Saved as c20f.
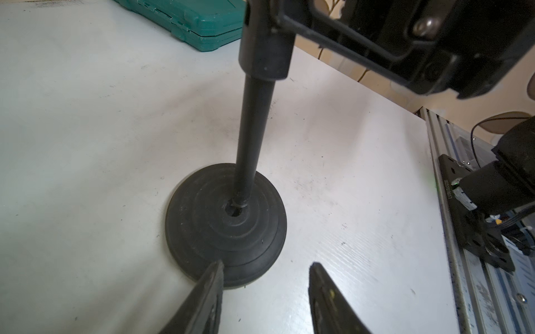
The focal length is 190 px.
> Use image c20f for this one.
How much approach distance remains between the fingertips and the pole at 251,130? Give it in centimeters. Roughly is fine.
4 centimetres
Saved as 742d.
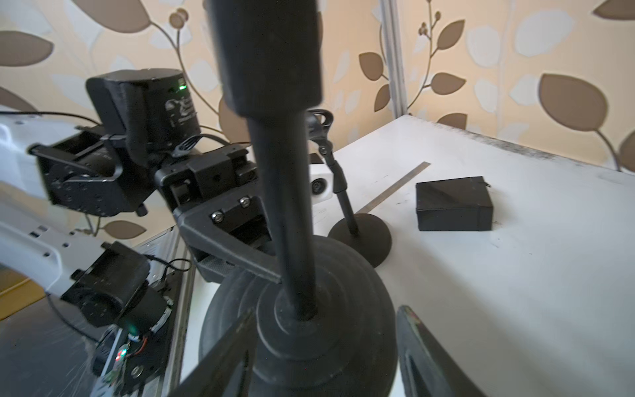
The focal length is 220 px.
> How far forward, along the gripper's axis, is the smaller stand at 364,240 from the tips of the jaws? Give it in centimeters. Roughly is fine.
24 centimetres
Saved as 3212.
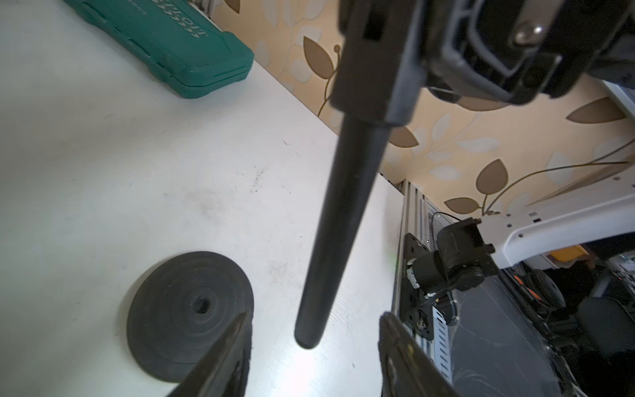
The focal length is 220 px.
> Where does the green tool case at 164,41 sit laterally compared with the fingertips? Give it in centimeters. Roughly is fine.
Left: 23 centimetres
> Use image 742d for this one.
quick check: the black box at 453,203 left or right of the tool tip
Right
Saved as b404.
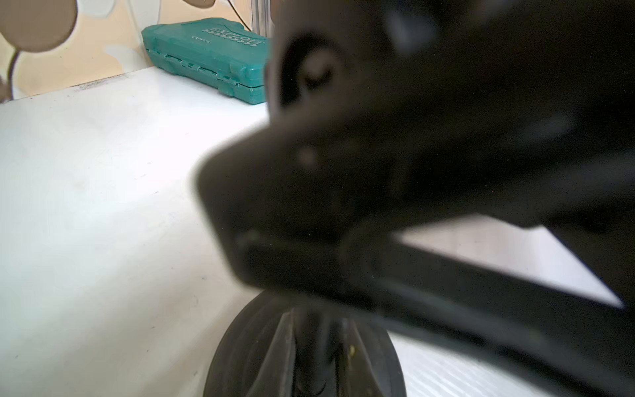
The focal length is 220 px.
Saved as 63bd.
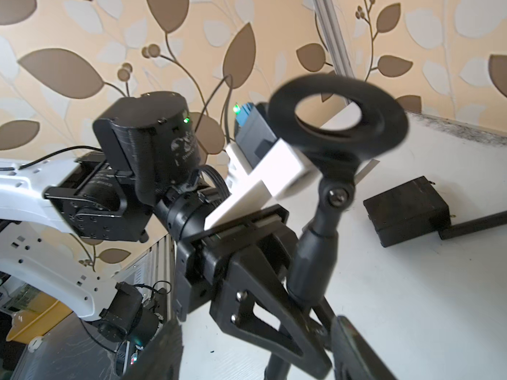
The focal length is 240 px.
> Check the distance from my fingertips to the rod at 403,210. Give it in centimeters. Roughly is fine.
36 centimetres
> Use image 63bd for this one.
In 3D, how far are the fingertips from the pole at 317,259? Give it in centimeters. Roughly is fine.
6 centimetres
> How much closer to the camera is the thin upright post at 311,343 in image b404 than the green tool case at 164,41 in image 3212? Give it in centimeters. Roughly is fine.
26 centimetres
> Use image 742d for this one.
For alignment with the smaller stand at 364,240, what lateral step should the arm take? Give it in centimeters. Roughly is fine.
Right: 7 centimetres
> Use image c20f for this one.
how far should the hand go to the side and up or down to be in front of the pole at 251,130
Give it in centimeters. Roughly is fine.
Left: 1 centimetre, up: 6 centimetres
